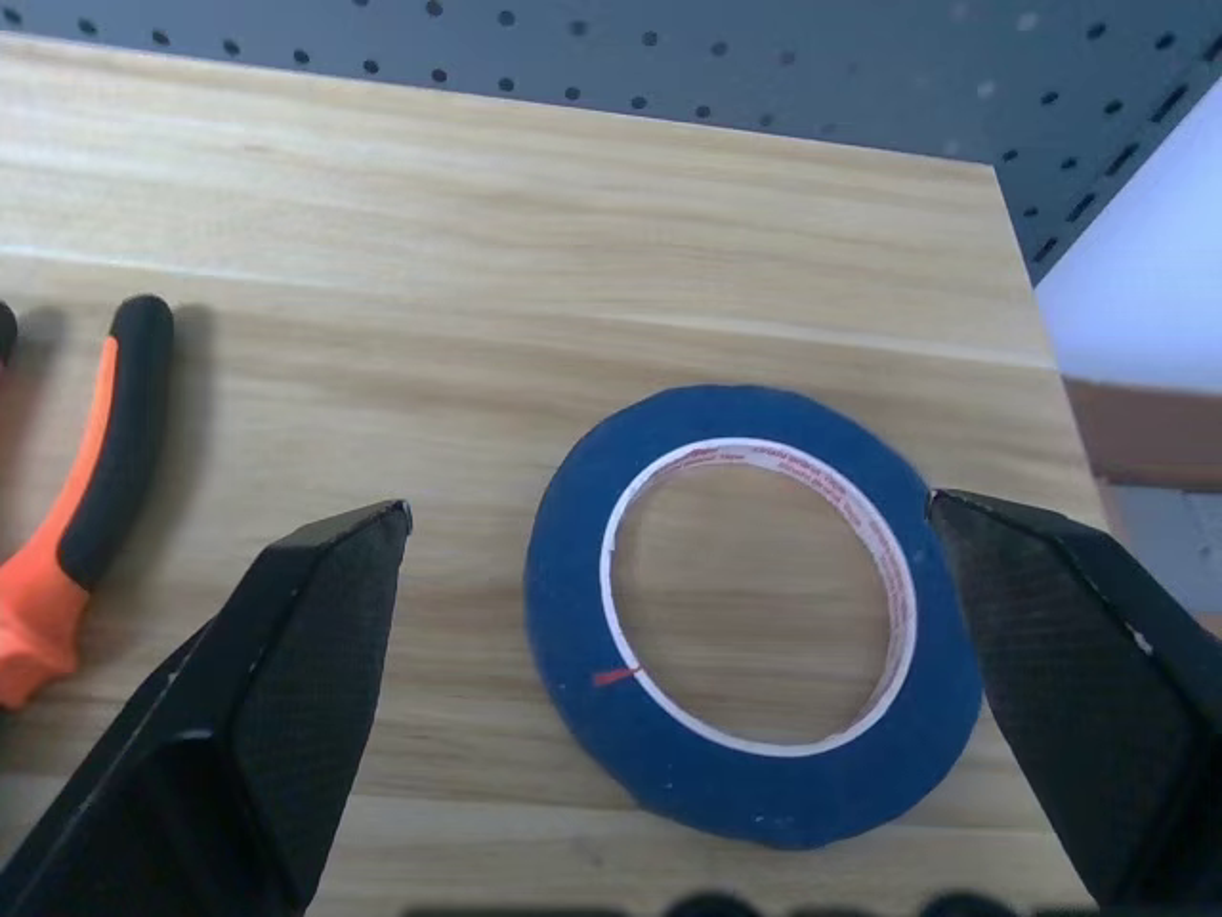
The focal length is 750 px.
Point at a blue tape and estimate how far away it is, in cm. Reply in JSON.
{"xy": [795, 797], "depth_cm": 14.6}
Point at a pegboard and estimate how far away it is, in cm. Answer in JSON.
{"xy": [1051, 90], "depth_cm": 28.7}
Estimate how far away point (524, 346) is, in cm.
20.6
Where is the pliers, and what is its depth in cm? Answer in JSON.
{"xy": [48, 581], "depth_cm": 14.3}
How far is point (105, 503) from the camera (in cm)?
15.3
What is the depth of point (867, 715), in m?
0.16
